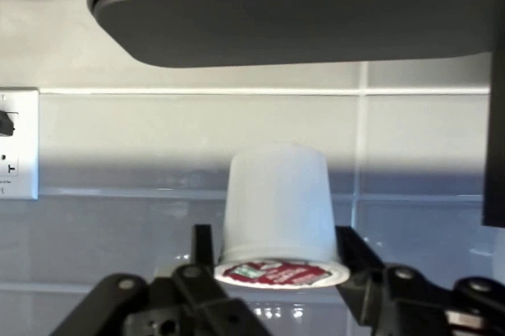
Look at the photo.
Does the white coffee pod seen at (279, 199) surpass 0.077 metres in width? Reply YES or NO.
NO.

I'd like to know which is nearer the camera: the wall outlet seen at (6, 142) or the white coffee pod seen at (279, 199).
white coffee pod

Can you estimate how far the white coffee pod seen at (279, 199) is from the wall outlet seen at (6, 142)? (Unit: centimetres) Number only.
37.4

